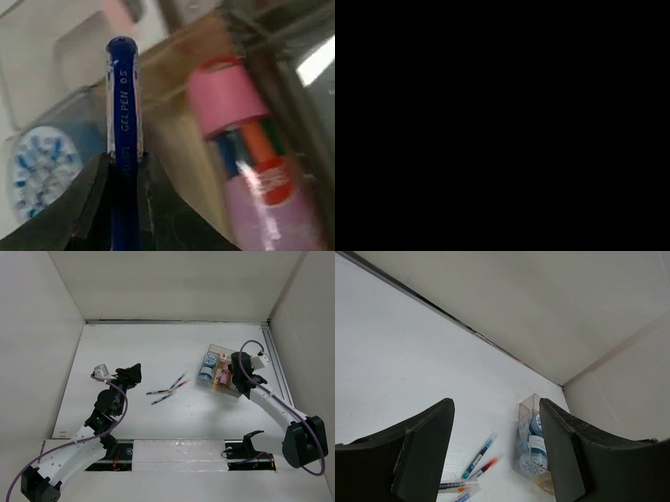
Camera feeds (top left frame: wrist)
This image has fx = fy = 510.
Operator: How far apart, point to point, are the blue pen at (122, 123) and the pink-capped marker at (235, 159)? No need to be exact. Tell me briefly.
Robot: They're about 11 centimeters apart.
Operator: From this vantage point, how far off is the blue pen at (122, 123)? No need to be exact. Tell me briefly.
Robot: Estimated at 14 centimeters.
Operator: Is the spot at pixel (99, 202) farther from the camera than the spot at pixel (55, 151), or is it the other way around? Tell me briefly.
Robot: The spot at pixel (55, 151) is farther.
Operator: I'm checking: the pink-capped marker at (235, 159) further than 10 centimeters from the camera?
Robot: yes
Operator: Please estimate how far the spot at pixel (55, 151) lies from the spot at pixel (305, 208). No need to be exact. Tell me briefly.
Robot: Looks like 12 centimeters.
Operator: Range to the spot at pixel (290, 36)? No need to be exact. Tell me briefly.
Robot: That's 27 centimeters.
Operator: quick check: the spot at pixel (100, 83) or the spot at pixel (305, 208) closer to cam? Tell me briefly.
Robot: It looks like the spot at pixel (305, 208) is nearer.
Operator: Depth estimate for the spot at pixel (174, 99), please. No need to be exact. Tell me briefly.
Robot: It's about 30 centimeters away.
